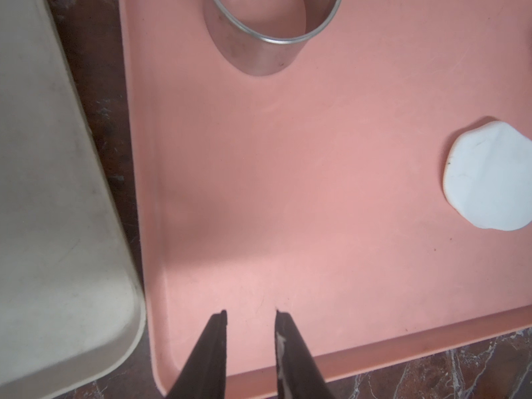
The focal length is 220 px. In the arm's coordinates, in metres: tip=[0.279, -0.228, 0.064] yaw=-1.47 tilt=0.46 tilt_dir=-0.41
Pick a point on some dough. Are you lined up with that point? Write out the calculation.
Dough: pixel (498, 171)
Going straight down, the gripper lands at: (231, 276)
Offset right in the image ≈ 0.217 m
Offset up in the image ≈ 0.065 m
Image right, in the arm's axes = (cos(yaw), sin(yaw)) = (cos(-1.47), sin(-1.47)) = (0.101, -0.995)
Image up, in the arm's axes = (-sin(yaw), cos(yaw)) = (0.995, 0.101)
Move = offset right × image right + offset up × image up = 0.217 × (0.101, -0.995) + 0.065 × (0.995, 0.101) = (0.087, -0.209) m
New position = tip + move = (0.279, -0.228) + (0.087, -0.209) = (0.366, -0.437) m
Distance to move = √(0.087² + (-0.209)²) = 0.226 m
Lined up (within 0.02 m)? 0.226 ≥ 0.02, so no
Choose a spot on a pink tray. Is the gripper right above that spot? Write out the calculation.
Pink tray: pixel (296, 213)
Going straight down, the gripper lands at: (231, 276)
Offset right in the image ≈ 0.044 m
Offset up in the image ≈ 0.037 m
Image right, in the arm's axes = (cos(yaw), sin(yaw)) = (cos(-1.47), sin(-1.47)) = (0.101, -0.995)
Image up, in the arm's axes = (-sin(yaw), cos(yaw)) = (0.995, 0.101)
Move = offset right × image right + offset up × image up = 0.044 × (0.101, -0.995) + 0.037 × (0.995, 0.101) = (0.041, -0.040) m
New position = tip + move = (0.279, -0.228) + (0.041, -0.040) = (0.320, -0.268) m
Distance to move = √(0.041² + (-0.040)²) = 0.057 m
Lined up (within 0.02 m)? 0.057 ≥ 0.02, so no
